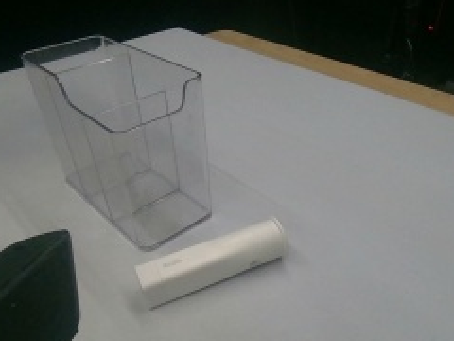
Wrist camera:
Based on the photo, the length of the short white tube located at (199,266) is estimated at 9 centimetres.
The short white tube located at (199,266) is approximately 2 centimetres in width.
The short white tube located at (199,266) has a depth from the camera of 23 centimetres.
